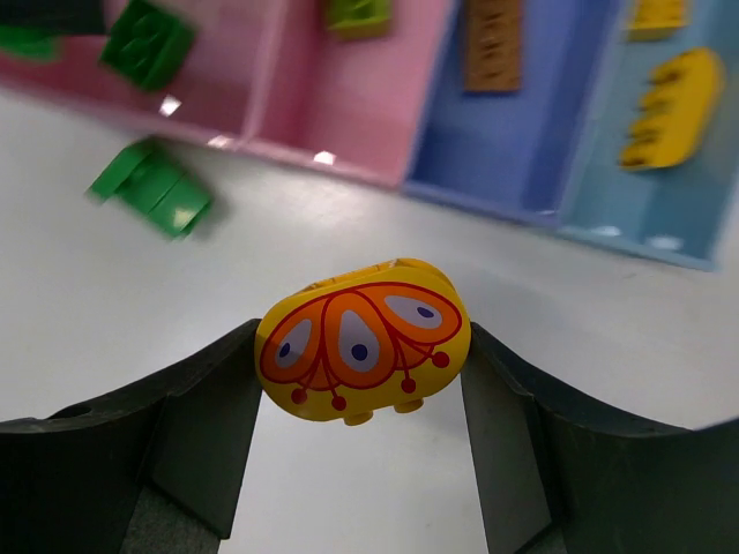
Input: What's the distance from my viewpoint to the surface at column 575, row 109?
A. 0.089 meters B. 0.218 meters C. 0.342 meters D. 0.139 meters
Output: B. 0.218 meters
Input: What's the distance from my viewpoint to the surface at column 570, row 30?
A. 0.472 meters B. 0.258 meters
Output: B. 0.258 meters
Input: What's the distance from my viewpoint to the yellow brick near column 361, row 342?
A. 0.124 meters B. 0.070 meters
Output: A. 0.124 meters
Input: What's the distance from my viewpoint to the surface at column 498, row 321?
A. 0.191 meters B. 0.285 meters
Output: B. 0.285 meters
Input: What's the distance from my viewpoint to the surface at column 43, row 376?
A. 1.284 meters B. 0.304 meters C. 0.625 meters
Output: B. 0.304 meters
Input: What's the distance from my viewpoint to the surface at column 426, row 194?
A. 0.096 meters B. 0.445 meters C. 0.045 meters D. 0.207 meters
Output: D. 0.207 meters
